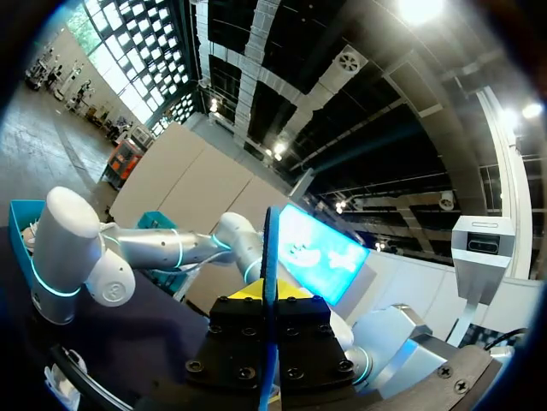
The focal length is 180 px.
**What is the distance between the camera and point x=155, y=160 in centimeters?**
208 cm

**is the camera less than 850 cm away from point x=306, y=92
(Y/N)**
Y

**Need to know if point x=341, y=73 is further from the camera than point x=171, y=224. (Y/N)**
Y

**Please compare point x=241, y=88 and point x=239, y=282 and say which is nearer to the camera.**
Point x=239, y=282

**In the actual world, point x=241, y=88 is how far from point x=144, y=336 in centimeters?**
736 cm

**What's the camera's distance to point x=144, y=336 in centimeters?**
42 cm

